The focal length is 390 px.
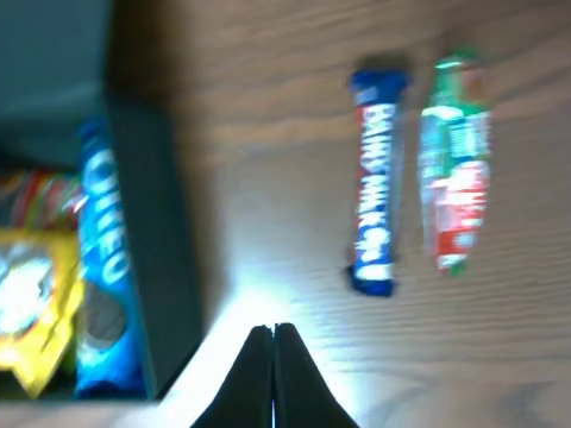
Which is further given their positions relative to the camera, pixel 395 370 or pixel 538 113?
pixel 395 370

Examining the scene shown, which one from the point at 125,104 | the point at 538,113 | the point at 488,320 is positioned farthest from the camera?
the point at 488,320

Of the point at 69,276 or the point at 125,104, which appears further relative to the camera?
the point at 69,276

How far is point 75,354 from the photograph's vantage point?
265 mm

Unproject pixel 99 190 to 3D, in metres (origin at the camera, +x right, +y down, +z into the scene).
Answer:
(-0.121, -0.015, 0.244)

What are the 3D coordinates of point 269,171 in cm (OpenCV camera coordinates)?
(-1.2, -3.0, 27.4)

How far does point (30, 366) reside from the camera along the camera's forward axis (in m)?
0.25

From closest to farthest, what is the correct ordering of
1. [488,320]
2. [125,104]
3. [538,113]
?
1. [125,104]
2. [538,113]
3. [488,320]

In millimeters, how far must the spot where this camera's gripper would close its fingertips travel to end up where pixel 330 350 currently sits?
206

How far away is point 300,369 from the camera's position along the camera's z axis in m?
0.07

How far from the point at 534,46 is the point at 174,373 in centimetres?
30.4

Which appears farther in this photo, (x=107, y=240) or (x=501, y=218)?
(x=501, y=218)

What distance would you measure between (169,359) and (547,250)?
0.25 metres

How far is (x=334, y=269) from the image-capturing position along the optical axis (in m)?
0.28

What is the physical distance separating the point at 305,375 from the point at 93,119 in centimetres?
23.3

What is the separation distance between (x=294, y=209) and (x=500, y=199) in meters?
0.14

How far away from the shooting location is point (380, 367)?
283 millimetres

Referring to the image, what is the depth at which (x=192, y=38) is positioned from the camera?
268mm

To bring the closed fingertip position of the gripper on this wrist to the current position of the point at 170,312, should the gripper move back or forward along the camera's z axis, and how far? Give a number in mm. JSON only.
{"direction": "forward", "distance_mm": 154}

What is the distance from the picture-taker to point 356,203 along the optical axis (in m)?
0.27

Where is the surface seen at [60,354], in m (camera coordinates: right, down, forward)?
(-0.152, 0.095, 0.252)

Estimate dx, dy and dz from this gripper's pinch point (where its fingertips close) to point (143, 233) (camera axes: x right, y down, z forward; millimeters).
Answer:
(-81, -23, 134)

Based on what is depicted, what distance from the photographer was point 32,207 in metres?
0.27

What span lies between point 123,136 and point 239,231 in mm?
105

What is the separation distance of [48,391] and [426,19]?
0.34 m

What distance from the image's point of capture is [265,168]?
27.4cm

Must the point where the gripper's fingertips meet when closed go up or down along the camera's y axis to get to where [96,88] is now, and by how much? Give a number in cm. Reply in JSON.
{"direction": "up", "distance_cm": 10.0}
